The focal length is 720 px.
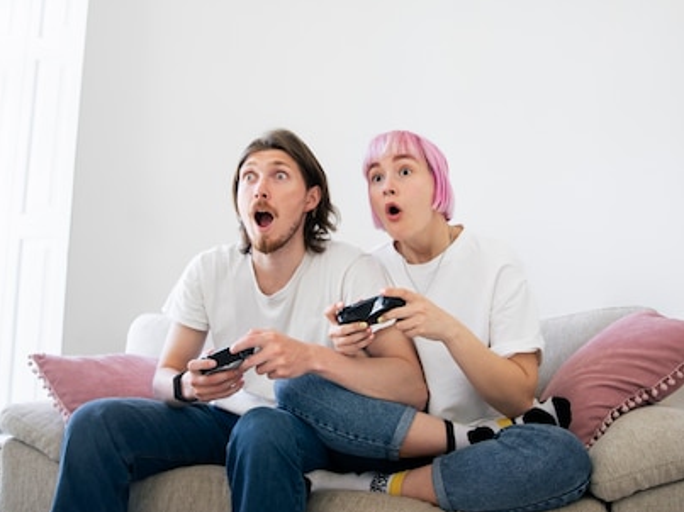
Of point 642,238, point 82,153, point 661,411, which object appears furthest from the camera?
point 82,153

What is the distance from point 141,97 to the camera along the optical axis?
10.6 feet

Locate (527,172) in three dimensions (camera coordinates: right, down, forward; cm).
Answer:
(70, -32, 273)

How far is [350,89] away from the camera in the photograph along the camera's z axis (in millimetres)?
3147

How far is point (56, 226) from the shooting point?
297cm

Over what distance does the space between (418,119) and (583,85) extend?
659 millimetres

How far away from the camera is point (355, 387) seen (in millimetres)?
1394

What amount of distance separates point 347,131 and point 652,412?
1966mm

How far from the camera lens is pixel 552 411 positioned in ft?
4.98

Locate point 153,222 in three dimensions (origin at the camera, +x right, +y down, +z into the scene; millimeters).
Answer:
(-834, -147, 3192)

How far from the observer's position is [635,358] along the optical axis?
1.58m

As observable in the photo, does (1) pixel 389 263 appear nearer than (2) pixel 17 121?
Yes

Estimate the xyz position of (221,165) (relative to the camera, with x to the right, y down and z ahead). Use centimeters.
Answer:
(-54, -41, 324)

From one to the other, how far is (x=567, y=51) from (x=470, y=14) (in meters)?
0.45

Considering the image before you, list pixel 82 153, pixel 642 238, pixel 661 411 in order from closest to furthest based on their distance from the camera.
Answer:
pixel 661 411 < pixel 642 238 < pixel 82 153

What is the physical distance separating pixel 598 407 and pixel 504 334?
0.25 meters

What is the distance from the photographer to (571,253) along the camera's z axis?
8.61ft

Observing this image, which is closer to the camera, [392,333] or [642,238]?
[392,333]

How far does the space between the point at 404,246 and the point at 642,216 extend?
1199 millimetres

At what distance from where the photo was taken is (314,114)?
319cm

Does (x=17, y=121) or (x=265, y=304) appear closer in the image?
(x=265, y=304)

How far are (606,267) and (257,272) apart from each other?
1.44m

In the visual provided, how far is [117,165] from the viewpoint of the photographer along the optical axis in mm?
3151
